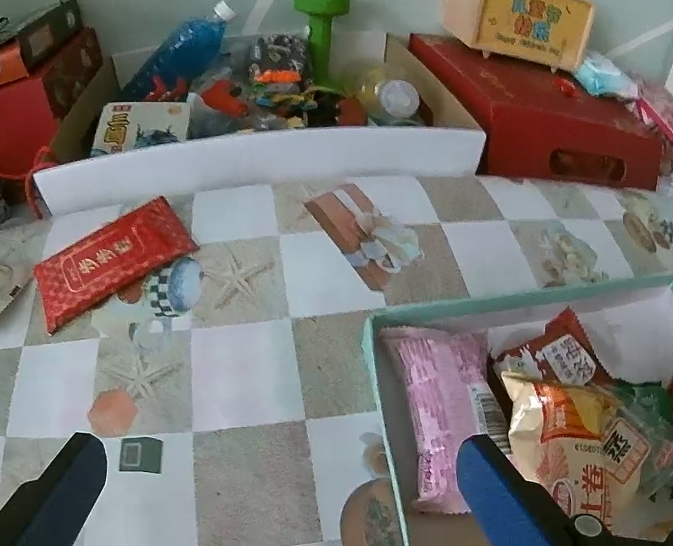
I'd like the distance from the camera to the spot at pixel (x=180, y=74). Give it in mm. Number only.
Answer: 455
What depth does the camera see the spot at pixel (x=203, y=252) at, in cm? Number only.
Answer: 27
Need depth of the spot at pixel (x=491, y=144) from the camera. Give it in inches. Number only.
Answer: 16
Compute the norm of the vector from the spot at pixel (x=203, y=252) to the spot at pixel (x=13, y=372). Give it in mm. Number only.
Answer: 154
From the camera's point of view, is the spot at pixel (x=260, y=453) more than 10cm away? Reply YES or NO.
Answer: YES.
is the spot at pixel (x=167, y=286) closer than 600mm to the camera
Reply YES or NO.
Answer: YES.
